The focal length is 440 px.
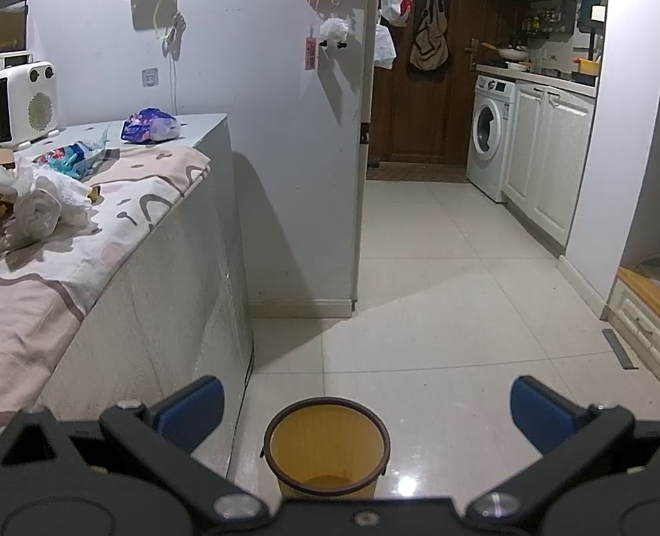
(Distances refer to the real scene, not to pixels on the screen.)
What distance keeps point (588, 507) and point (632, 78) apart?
6.093ft

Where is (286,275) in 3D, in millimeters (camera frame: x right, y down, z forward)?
(-152, 26, 1557)

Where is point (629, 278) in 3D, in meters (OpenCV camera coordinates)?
(1.153, 0.042, 1.429)

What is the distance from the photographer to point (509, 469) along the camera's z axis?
1.006m

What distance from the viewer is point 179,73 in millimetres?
1217

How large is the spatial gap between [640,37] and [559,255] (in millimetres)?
1196

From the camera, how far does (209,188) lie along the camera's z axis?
951 mm

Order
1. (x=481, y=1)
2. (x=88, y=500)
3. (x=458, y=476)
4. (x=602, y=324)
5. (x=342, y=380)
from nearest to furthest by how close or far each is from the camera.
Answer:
(x=88, y=500)
(x=458, y=476)
(x=342, y=380)
(x=602, y=324)
(x=481, y=1)

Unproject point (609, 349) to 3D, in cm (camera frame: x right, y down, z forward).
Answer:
(105.6, 31.5, 142.3)

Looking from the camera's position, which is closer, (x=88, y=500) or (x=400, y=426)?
(x=88, y=500)

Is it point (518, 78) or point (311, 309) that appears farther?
point (518, 78)

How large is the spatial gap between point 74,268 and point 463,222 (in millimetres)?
2356

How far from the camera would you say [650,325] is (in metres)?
1.290

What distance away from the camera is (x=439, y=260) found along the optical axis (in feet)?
6.779

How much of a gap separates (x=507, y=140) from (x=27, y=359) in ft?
9.199

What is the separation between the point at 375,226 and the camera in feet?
7.908

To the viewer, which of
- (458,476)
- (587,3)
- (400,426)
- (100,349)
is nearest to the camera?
(100,349)

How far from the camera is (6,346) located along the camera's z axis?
0.276 meters

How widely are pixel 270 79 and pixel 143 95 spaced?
415 millimetres

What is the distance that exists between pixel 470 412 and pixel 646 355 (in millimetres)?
766

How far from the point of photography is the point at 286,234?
1484 millimetres

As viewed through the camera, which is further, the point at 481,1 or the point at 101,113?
the point at 481,1

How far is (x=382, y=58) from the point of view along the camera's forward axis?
256.7 cm
